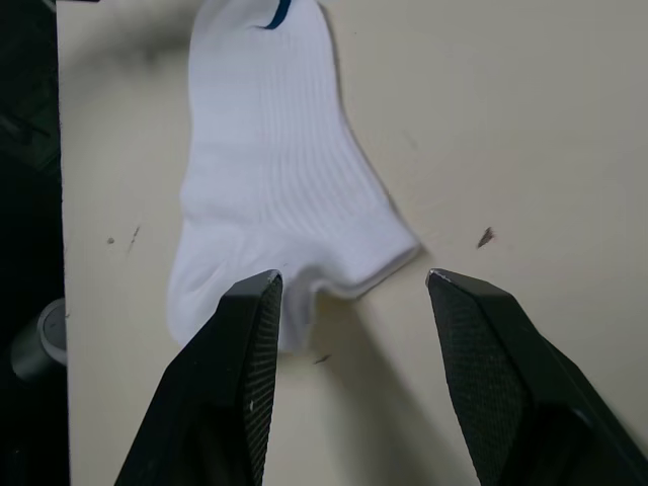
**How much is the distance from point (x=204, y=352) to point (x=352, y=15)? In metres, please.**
0.18m

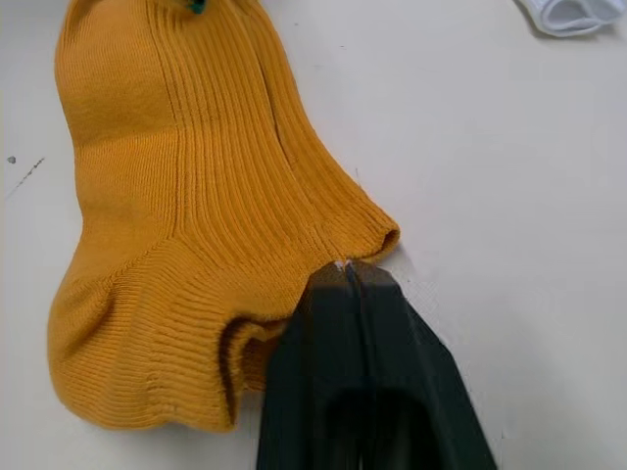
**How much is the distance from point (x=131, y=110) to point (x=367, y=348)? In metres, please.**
0.12m

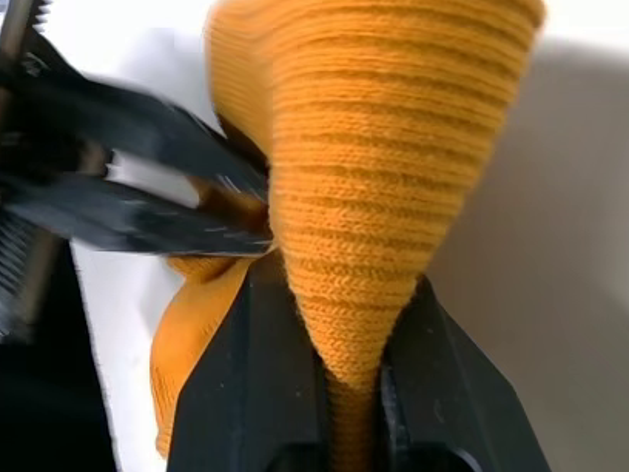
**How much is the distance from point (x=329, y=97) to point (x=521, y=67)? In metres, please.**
0.02m

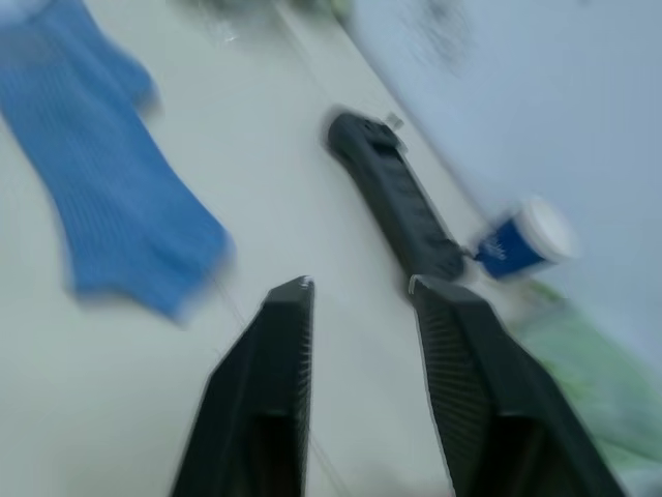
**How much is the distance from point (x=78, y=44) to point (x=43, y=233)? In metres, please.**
0.14m

